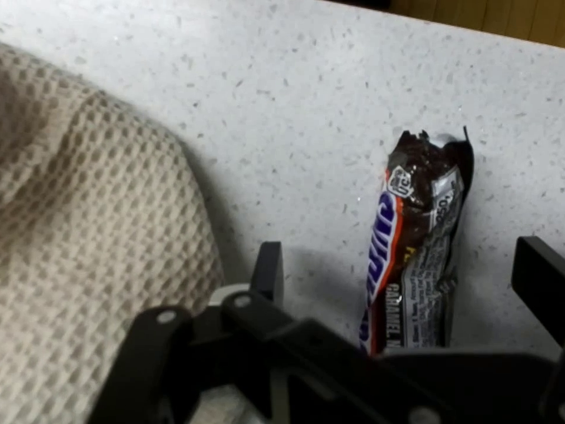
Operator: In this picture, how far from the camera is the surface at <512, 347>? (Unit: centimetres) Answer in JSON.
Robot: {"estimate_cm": 18.4}
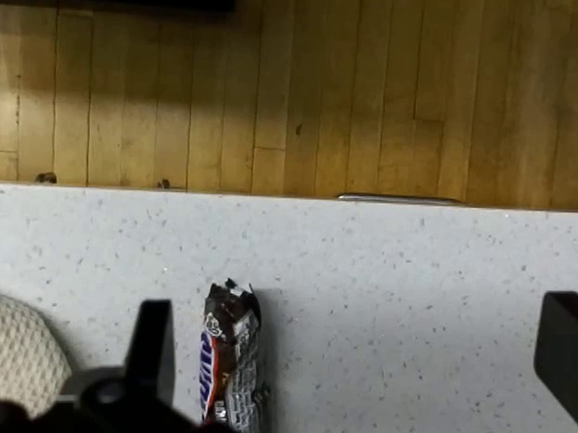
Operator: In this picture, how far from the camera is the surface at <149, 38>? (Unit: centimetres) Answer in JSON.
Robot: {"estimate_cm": 111.5}
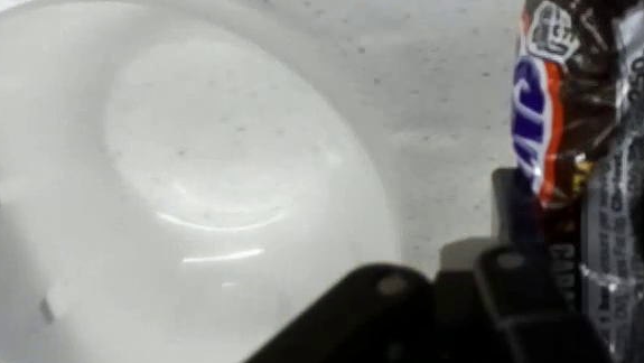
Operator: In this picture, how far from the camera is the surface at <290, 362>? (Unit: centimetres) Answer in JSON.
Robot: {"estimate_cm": 10.7}
